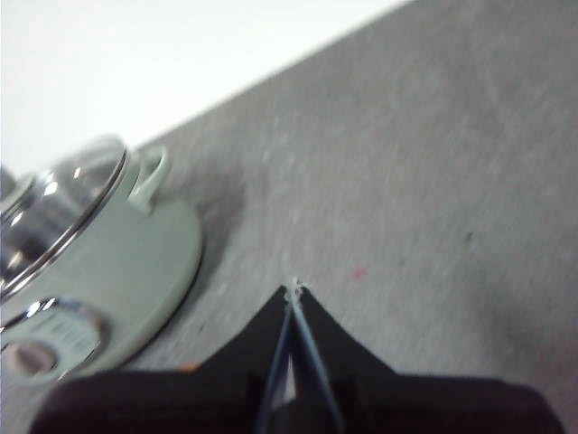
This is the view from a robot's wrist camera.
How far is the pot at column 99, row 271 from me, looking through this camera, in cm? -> Roughly 34.4 cm.
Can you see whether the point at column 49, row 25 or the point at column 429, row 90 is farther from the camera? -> The point at column 49, row 25.
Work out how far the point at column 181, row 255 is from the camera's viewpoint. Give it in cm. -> Roughly 40.8 cm.
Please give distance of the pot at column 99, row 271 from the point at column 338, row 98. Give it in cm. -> Roughly 37.0 cm.
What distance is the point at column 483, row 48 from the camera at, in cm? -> Roughly 46.1 cm.
